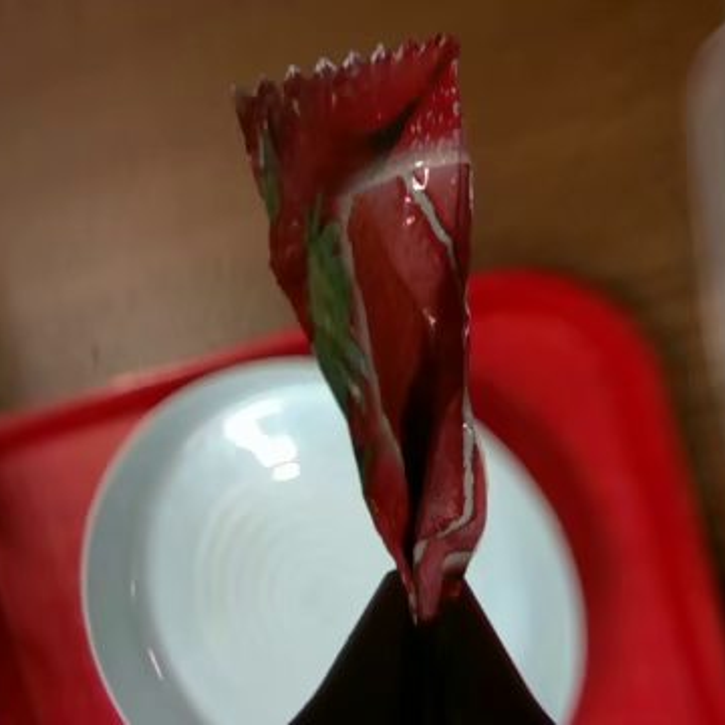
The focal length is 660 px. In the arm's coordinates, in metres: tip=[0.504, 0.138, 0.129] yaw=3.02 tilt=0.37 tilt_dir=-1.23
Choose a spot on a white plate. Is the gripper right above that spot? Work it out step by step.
White plate: at (238, 562)
Going straight down, the gripper lands at: (490, 425)
Error right in the picture ≈ -0.095 m
Error up in the picture ≈ -0.058 m
Picture right, in the arm's axes = (cos(yaw), sin(yaw)) = (cos(3.02), sin(3.02)) = (-0.993, 0.121)
Picture up, in the arm's axes = (-sin(yaw), cos(yaw)) = (-0.121, -0.993)
Move = error right × picture right + error up × picture up = -0.095 × (-0.993, 0.121) + (-0.058) × (-0.121, -0.993) = (0.101, 0.046) m
Goal = tip + move = (0.504, 0.138) + (0.101, 0.046) = (0.605, 0.184) m
Length of the move = √(0.101² + 0.046²) = 0.111 m
Lined up (within 0.02 m)? 0.111 ≥ 0.02, so no
